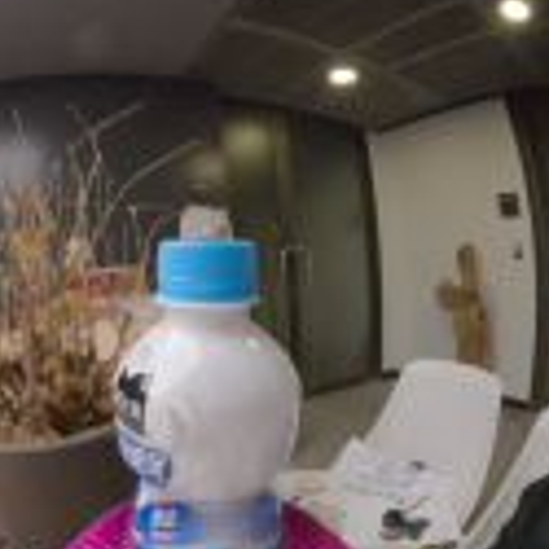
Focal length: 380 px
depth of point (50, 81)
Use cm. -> around 216.1 centimetres
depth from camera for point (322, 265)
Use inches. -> around 140.4 inches
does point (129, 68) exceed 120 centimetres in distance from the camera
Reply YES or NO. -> YES
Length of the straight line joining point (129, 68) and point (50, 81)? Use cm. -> around 58.2 centimetres
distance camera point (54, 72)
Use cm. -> around 214.6 centimetres
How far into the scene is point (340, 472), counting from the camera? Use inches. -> around 41.1 inches
